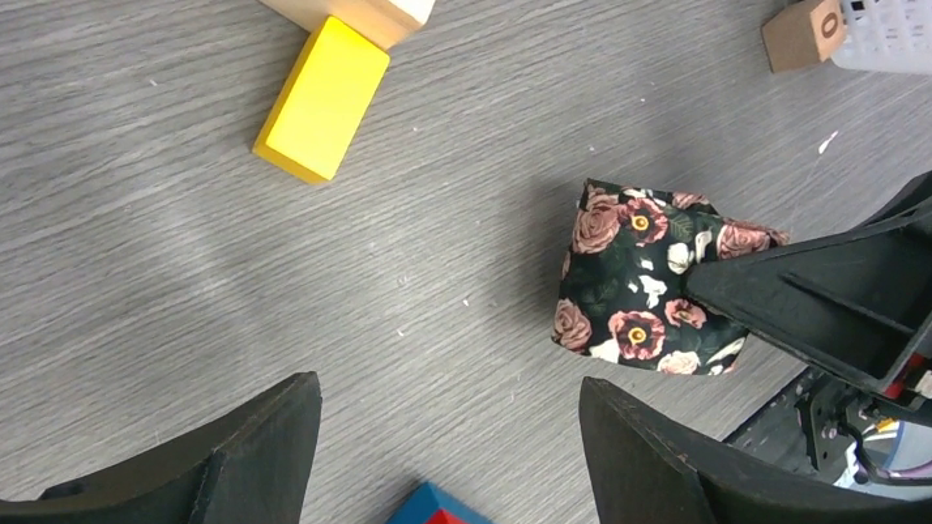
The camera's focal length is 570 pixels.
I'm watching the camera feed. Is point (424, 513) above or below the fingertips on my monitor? Below.
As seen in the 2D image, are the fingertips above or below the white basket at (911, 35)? Below.
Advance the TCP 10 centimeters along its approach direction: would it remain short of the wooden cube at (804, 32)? Yes.
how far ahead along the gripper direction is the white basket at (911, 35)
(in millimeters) 244 millimeters.
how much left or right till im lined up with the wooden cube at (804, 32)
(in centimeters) Right by 20.5 centimeters.
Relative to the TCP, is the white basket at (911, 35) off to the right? Yes.
